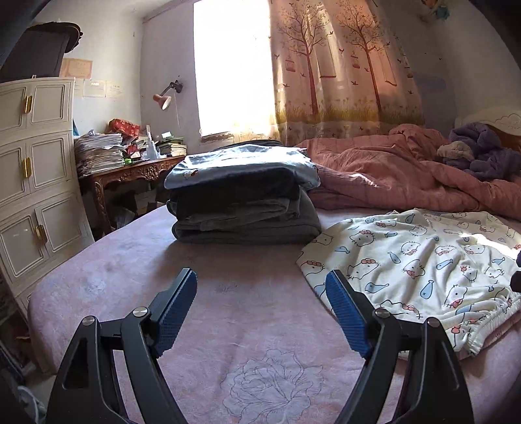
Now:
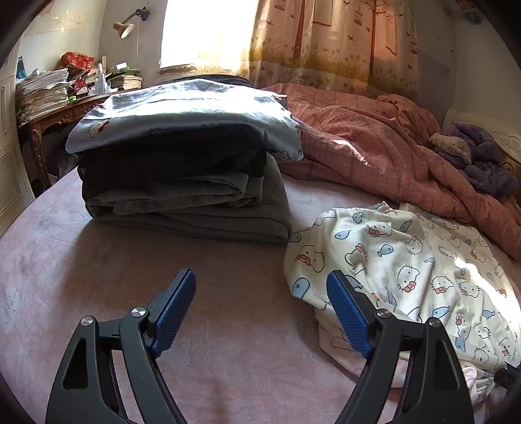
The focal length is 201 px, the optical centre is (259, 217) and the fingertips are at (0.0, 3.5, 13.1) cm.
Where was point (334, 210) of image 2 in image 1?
[351, 219]
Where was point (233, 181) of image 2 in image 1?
[280, 202]
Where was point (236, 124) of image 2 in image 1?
[278, 168]
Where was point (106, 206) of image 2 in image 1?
[189, 229]
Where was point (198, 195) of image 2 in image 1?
[260, 212]
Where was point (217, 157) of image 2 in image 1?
[269, 188]
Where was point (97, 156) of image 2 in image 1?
[186, 192]
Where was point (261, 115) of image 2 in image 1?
[291, 162]
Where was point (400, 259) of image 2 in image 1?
[403, 238]
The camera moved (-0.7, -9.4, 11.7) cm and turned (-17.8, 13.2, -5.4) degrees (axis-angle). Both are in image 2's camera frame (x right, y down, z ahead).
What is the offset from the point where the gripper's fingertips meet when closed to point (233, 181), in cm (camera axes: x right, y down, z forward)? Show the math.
Same point in image 1: (280, 202)
Lens distortion: small
Without the rotation = (280, 202) rotated by (17.8, -13.2, 5.4) degrees = (238, 135)
Shift in y = 135 - 181 = -46 px
Pixels from centre = 135 - 217 = -82 px
Depth = (focal length * move down - pixels from centre * move ahead) / shift = (201 * (-9.4) - (-82) * 11.7) / (-46) = (-1889.4 - (-959.4)) / (-46) = -930 / (-46) = 20.2 cm
Right of the camera = (x - centre x) * depth / focal length = (233 - 259) * 20.2 / 201 = -2.6 cm
Down from the camera = (y - centre y) * depth / focal length = (181 - 217) * 20.2 / 201 = -3.6 cm
From the fingertips = (right, down, depth) - fingertips = (-2.6, -3.6, 20.2) - (0.0, 3.5, 13.1) = (-2.6, -7.1, 7.1) cm
Between the fingers? no
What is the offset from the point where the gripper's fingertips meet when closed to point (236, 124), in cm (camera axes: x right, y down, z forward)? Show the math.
Same point in image 1: (278, 168)
Lens distortion: too large to triangulate
Depth: about 17.5 cm
Right of the camera: about -2.1 cm
Down from the camera: about -8.9 cm
From the fingertips = (right, down, depth) - fingertips = (-2.1, -8.9, 17.5) - (0.0, 3.5, 13.1) = (-2.1, -12.4, 4.4) cm
Between the fingers? no
